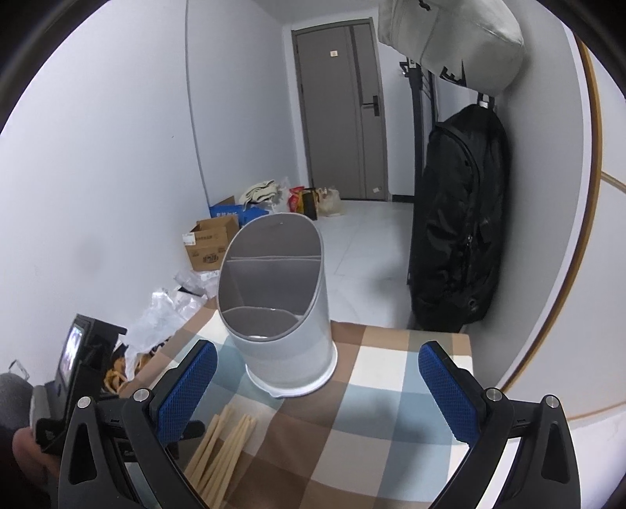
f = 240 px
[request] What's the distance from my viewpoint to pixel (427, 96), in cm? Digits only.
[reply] 86.5
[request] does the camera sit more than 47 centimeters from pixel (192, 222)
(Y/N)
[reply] Y
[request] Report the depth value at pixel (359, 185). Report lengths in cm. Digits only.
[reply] 235.8
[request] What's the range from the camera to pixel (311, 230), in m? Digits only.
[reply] 0.234
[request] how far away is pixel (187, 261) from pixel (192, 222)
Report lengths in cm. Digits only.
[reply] 21.5
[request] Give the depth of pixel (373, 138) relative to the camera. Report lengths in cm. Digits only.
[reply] 203.4
